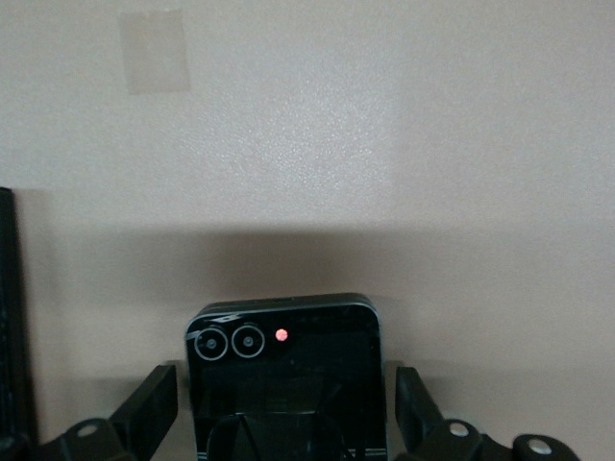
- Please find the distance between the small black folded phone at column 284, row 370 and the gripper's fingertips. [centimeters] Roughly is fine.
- Close to 4 cm.
